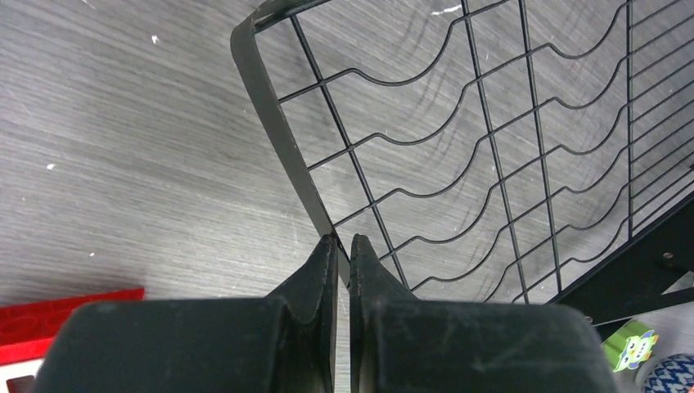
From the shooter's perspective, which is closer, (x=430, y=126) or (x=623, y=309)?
(x=430, y=126)

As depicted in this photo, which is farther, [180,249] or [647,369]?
[647,369]

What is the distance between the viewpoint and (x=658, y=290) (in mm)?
324

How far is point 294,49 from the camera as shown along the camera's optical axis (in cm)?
17.8

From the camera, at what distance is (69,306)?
0.555 feet

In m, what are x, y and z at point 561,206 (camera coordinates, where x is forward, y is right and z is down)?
(0.299, 0.183, 0.007)

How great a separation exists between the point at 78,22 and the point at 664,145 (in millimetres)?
448

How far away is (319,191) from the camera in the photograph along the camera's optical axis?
0.209 m

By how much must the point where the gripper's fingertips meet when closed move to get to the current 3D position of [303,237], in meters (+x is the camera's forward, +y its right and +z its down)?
(0.065, -0.024, 0.005)

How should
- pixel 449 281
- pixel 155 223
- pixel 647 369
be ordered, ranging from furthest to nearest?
1. pixel 647 369
2. pixel 449 281
3. pixel 155 223

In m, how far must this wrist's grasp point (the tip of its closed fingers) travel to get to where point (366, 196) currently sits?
0.077

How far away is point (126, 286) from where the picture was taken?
7.23 inches

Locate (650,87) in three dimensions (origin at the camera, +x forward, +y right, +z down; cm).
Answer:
(29.3, 25.4, -9.4)

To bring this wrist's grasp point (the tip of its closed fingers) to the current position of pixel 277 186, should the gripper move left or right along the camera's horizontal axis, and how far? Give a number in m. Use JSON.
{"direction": "left", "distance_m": 0.037}

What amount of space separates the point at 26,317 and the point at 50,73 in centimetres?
11.0

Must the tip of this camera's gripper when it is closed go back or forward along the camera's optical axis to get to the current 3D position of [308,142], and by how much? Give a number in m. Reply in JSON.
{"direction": "forward", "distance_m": 0.047}

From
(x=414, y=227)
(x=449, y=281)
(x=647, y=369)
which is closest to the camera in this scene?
(x=414, y=227)

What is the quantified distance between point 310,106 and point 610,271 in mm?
337

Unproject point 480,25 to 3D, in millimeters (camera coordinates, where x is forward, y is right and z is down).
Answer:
(214, 82, -106)

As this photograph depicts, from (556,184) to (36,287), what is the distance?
13.64 inches

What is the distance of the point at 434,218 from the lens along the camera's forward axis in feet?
0.818

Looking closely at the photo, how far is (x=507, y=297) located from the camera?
31.2 centimetres

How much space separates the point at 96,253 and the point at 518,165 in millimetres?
273

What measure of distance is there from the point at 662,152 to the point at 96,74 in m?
0.445

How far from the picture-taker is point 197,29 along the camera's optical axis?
6.27 inches

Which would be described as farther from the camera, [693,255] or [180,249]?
[693,255]

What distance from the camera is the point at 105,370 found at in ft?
0.098
